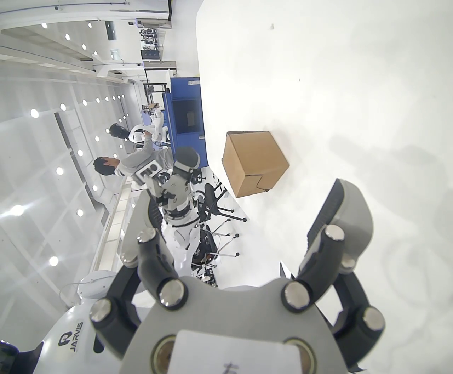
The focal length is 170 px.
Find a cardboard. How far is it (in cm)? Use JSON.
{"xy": [253, 161], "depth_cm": 27.0}
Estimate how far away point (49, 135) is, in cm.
408.2
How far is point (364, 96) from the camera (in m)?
0.162
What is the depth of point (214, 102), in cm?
56.6
